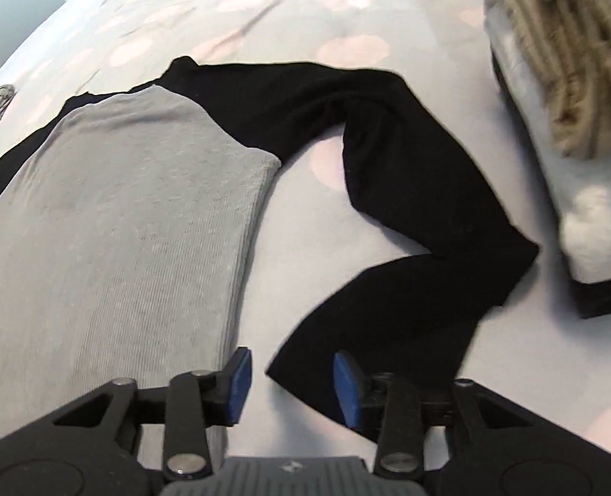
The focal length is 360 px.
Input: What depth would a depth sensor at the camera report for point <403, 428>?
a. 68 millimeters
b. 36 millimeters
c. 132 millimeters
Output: a
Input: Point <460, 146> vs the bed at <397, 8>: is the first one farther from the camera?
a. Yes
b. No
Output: b
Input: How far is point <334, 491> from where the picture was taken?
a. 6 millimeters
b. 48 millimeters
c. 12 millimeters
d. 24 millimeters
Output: b
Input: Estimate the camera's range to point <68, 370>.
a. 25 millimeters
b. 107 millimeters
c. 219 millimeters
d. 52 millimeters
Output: c
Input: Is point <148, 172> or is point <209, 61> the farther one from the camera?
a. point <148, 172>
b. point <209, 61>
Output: b
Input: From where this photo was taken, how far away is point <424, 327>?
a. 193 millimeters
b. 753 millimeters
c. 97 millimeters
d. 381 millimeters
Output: a
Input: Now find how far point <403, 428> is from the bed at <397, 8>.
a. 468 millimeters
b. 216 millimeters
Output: a
